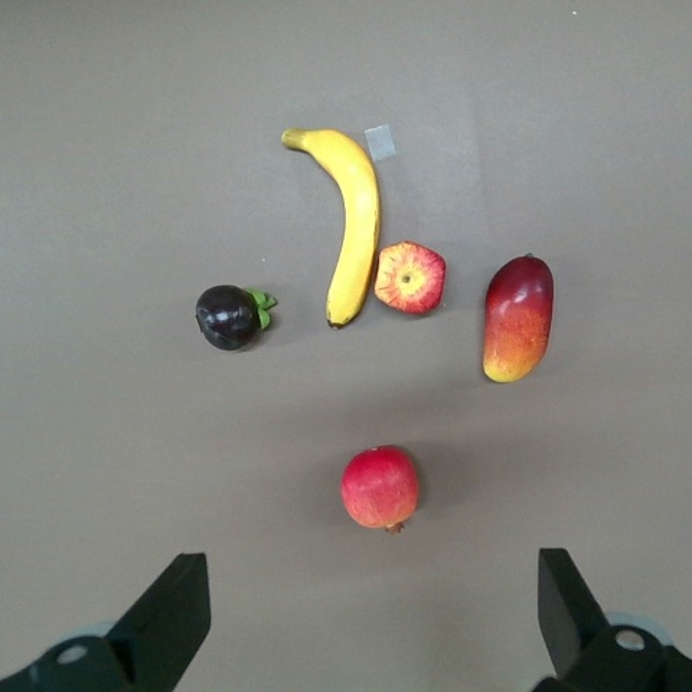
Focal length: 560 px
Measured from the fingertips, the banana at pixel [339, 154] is 16.9 inches away.
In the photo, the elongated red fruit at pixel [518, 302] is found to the right of the gripper.
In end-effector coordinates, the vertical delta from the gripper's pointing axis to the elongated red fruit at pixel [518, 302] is 3.0 inches up.
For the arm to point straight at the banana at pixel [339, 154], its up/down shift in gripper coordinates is 8.4 inches up.
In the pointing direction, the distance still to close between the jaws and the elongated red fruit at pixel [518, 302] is 13.9 inches.
